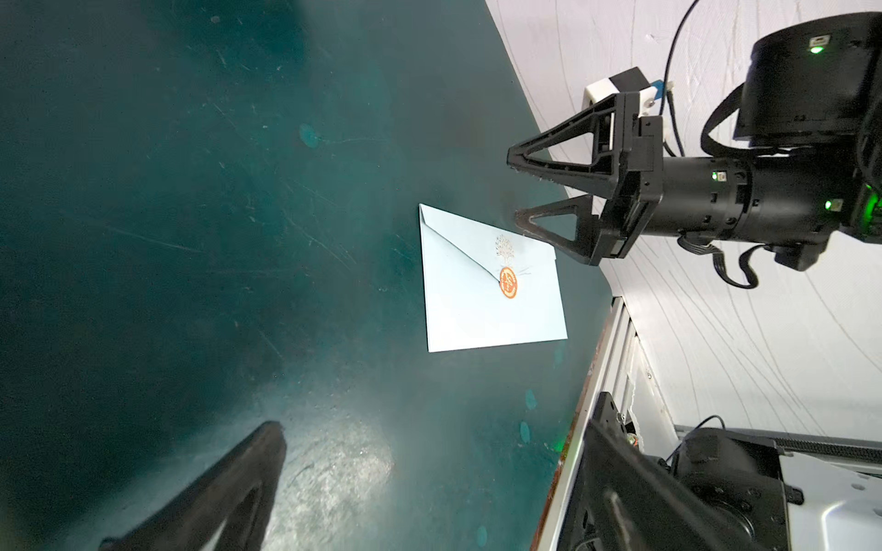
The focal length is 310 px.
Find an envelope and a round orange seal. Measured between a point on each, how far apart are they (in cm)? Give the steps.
Envelope: pixel (494, 303), depth ≈ 28.8 cm
Round orange seal: pixel (506, 276), depth ≈ 31.1 cm
Difference across the image ≈ 2.8 cm
Depth difference = 31.1 - 28.8 = 2.3 cm
Total distance = sqrt(difference across the image^2 + depth difference^2) = sqrt(2.8^2 + 2.3^2) = 3.6 cm
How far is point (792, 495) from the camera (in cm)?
22.9
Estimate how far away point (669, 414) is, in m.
0.564
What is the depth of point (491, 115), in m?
0.370
